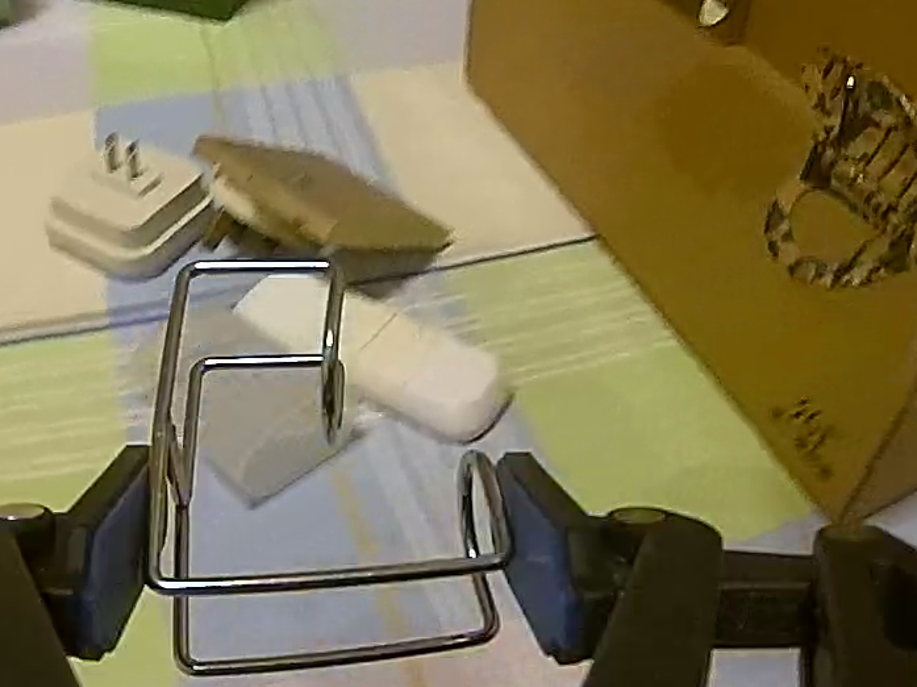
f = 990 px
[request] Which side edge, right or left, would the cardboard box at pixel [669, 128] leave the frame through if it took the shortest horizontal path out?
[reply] Right.
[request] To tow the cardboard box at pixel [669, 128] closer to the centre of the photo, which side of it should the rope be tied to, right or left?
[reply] Left.
